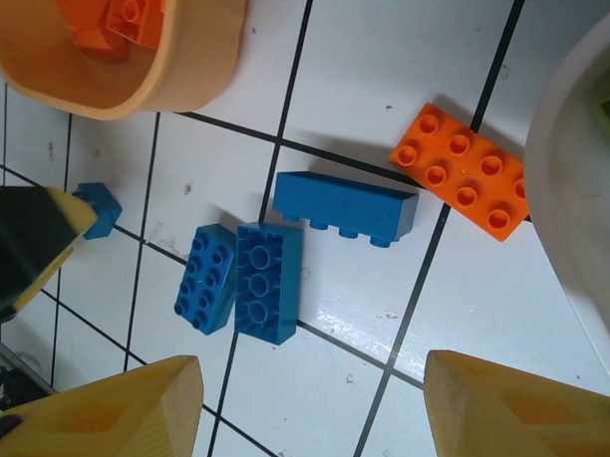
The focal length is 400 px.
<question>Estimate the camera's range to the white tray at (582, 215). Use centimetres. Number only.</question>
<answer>16.2</answer>
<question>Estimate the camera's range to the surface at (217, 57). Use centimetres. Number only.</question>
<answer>21.1</answer>
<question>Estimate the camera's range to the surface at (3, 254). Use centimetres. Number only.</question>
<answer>21.4</answer>
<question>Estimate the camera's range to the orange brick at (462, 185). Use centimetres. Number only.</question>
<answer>17.3</answer>
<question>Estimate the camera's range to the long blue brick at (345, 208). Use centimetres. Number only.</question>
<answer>17.9</answer>
